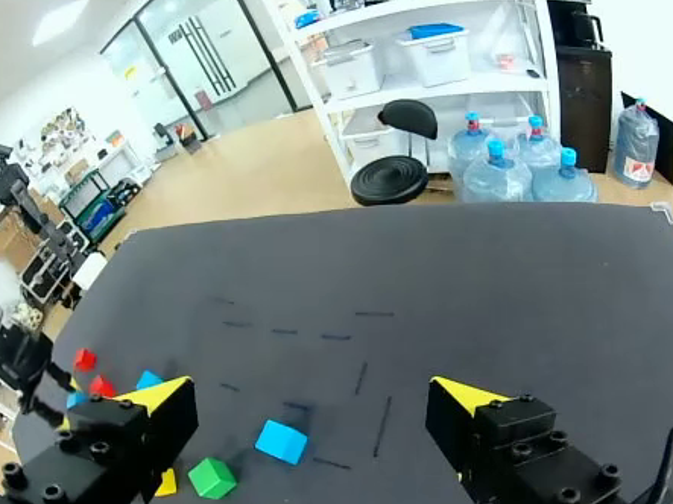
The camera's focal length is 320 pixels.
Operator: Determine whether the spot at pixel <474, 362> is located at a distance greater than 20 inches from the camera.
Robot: no
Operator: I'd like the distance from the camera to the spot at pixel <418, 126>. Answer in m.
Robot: about 1.110 metres
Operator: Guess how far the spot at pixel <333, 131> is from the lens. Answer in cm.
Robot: about 158.3 centimetres
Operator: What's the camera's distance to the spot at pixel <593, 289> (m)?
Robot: about 0.255 metres
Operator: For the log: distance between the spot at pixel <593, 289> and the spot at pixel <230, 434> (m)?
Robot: about 0.412 metres
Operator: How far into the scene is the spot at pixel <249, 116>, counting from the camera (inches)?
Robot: about 141.2 inches
